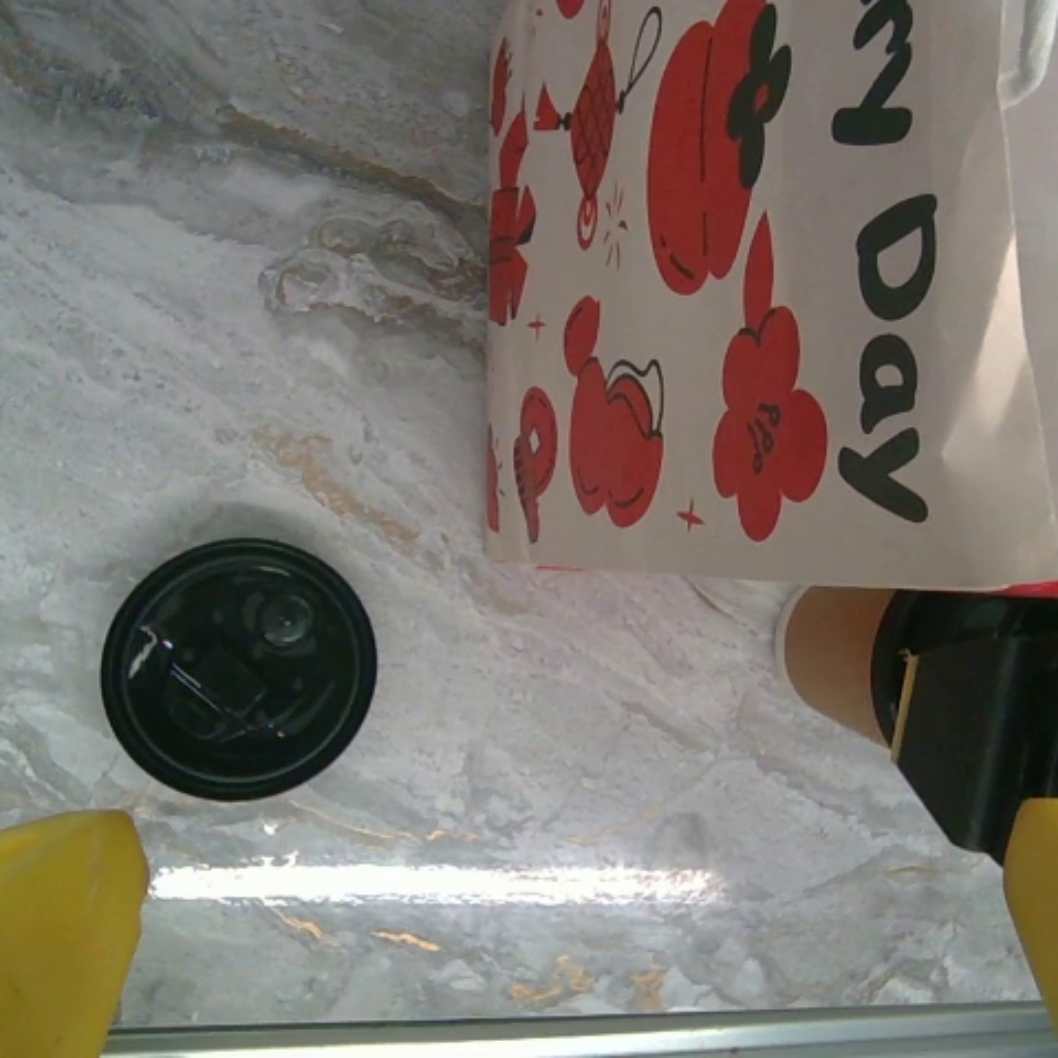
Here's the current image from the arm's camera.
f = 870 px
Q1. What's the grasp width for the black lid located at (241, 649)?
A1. Probably around 89 millimetres.

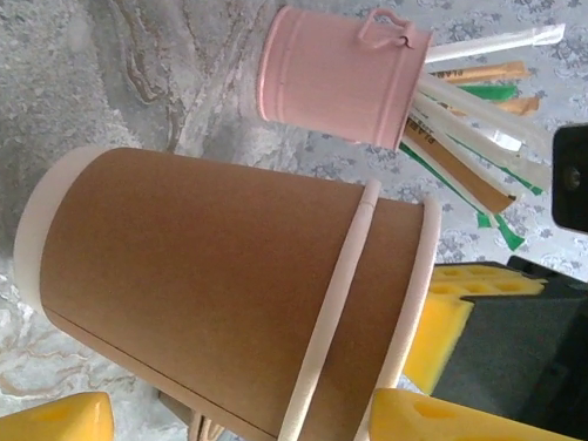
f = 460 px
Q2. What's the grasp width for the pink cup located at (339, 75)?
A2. Probably around 113 millimetres.

